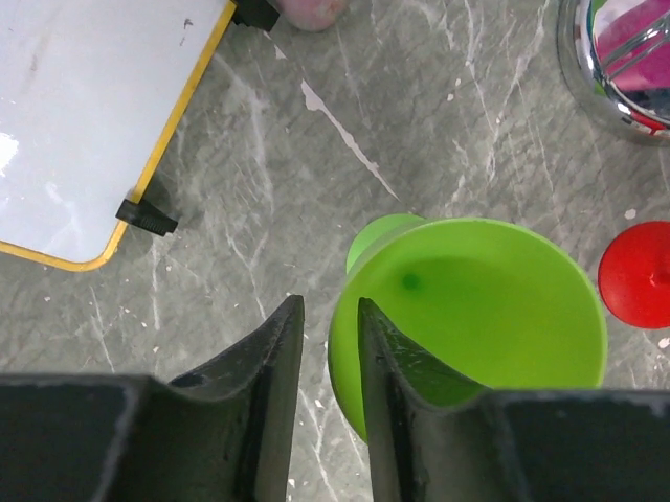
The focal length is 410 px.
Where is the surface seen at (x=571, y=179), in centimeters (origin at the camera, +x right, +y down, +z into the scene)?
(15.9, -5.0, 27.3)

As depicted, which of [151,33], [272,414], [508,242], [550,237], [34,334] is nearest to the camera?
[272,414]

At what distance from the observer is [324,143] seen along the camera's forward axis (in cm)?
27.8

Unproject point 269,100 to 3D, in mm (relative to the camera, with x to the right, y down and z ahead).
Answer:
(-43, -103, 276)

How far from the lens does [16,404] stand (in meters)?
0.03

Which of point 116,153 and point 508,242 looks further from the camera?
point 116,153

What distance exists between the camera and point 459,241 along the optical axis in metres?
0.14

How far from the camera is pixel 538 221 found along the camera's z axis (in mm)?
277

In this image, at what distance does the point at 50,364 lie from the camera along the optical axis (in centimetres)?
30.5

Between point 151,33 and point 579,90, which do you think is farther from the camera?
point 579,90

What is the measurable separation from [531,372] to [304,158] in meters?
0.20

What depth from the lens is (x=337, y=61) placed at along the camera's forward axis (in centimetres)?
27.1

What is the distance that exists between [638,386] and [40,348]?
17.21 inches

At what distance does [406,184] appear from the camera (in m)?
0.28

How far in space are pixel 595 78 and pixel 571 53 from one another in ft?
0.07

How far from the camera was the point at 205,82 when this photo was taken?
276mm

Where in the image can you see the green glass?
(471,303)
